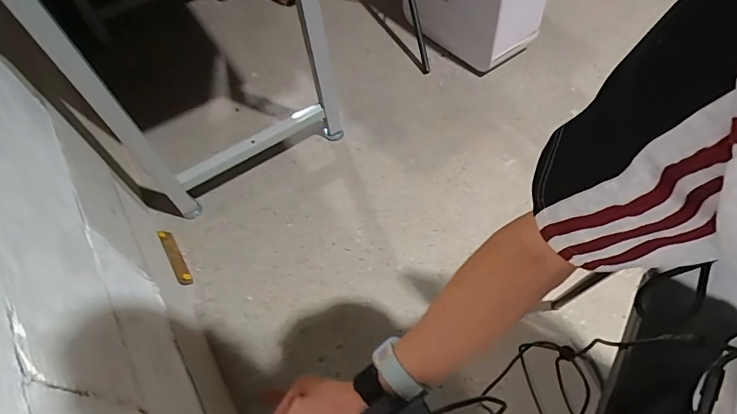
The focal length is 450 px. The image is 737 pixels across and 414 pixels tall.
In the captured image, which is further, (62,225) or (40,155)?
(40,155)

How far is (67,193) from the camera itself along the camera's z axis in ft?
2.224

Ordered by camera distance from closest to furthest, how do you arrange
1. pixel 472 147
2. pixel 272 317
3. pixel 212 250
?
pixel 272 317
pixel 212 250
pixel 472 147

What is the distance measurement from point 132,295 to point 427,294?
1.888 ft

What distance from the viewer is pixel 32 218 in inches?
20.47

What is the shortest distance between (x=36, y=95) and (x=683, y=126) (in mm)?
963

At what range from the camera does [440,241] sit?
104.3 cm

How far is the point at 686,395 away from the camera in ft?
1.312

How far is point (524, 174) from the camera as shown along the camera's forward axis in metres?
1.099

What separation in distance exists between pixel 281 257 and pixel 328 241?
11.6 centimetres

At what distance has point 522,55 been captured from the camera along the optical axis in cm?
138.4

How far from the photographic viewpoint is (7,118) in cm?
62.1

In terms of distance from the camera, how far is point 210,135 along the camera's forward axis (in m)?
1.304

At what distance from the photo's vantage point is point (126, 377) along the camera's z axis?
522mm

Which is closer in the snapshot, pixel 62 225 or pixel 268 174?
pixel 62 225

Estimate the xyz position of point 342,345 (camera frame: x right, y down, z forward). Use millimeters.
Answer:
(-56, 293, 940)

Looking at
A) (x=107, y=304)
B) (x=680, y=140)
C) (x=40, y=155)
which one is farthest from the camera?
(x=40, y=155)

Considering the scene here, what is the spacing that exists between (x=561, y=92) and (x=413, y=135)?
462mm

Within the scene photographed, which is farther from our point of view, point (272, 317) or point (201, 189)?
point (201, 189)

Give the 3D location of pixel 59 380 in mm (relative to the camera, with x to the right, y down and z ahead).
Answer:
(-273, 154, 395)

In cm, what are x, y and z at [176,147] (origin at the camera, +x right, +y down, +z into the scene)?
(-52.6, -16.2, 121.9)

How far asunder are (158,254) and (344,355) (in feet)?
1.617

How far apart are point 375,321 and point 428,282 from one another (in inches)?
5.78
